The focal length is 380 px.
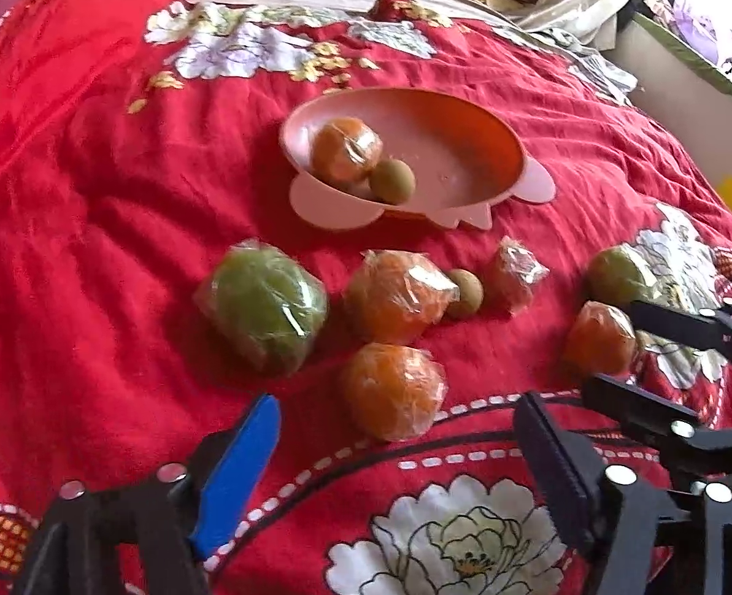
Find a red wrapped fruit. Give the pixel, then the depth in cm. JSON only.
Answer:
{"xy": [515, 274], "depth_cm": 17.3}

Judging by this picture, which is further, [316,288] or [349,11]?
[349,11]

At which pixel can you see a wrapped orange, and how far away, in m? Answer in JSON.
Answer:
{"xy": [395, 391], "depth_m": 0.124}

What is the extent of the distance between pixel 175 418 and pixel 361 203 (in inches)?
5.01

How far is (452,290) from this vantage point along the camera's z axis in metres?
0.152

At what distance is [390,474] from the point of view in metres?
0.130

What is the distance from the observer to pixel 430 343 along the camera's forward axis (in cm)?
16.6

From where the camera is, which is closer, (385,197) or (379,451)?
(379,451)

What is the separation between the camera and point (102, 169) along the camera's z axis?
18.7cm

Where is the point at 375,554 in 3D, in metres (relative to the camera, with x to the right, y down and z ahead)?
(0.002, 0.091, 0.112)

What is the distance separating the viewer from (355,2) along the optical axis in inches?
21.73

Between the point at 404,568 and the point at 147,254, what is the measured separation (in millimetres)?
176

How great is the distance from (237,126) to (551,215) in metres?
0.215

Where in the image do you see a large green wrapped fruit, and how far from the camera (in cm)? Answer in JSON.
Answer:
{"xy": [266, 305], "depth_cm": 13.3}

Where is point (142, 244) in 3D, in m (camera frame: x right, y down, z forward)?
(-0.113, -0.027, 0.165)

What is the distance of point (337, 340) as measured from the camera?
158 mm

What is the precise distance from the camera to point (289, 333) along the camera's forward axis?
5.21 inches

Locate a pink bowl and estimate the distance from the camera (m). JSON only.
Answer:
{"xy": [456, 127], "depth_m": 0.254}

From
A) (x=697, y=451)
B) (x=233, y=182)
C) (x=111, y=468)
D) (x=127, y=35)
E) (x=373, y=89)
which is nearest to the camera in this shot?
(x=697, y=451)

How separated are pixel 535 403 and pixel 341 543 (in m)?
0.083

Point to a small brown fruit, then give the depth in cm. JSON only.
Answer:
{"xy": [392, 179], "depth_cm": 19.9}

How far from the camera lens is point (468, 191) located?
0.225 metres
